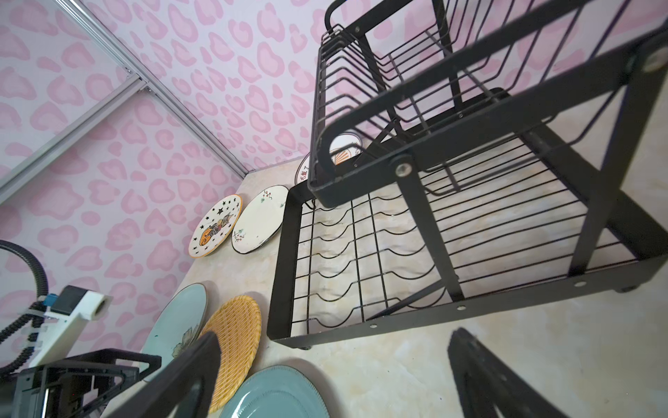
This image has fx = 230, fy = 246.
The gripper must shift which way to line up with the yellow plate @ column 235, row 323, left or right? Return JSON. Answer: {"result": "left"}
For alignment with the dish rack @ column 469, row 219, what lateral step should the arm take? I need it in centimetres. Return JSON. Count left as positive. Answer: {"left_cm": -19.6}
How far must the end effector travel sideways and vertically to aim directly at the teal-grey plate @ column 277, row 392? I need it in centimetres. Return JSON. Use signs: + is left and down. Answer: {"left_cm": 7.6, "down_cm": 27.9}
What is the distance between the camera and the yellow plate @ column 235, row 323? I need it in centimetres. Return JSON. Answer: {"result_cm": 45.1}
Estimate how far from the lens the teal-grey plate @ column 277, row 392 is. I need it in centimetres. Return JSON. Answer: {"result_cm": 33.3}
